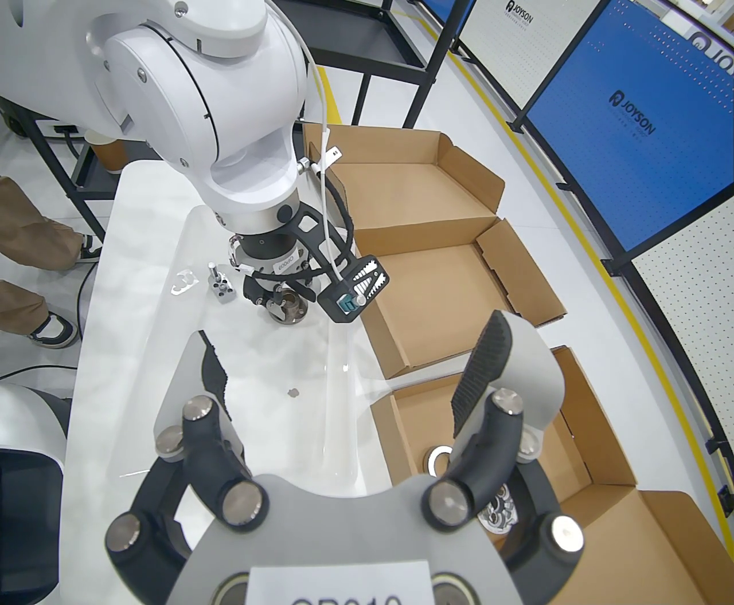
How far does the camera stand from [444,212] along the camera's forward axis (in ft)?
1.602

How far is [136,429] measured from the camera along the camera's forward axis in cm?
27.7

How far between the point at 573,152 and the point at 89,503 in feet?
7.386

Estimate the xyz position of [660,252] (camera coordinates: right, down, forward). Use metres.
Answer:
(1.407, -0.211, 1.206)

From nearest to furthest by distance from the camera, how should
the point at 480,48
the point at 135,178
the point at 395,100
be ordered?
the point at 135,178 → the point at 395,100 → the point at 480,48

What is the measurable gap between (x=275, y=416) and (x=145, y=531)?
0.925 feet

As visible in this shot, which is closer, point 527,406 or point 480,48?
point 527,406

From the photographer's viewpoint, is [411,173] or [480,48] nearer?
[411,173]

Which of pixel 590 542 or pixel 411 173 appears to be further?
pixel 411 173

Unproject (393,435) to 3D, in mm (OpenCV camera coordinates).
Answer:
(35, 157, 312)

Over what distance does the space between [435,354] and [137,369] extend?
380 mm

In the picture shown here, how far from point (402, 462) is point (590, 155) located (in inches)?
77.53

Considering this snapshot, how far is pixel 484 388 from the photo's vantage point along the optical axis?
83 millimetres

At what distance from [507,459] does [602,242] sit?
75.89 inches

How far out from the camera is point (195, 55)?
13.0 centimetres

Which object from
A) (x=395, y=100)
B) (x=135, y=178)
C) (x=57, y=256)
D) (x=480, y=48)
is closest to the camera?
(x=135, y=178)

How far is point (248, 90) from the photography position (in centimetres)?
15.1

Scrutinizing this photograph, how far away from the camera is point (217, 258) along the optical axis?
0.383 meters

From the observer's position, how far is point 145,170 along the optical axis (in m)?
0.426

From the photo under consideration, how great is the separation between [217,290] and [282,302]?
0.290ft

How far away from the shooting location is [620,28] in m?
1.246

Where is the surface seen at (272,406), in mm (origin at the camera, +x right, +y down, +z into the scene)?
(-105, 129, 324)

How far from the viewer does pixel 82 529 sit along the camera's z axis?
0.749 feet
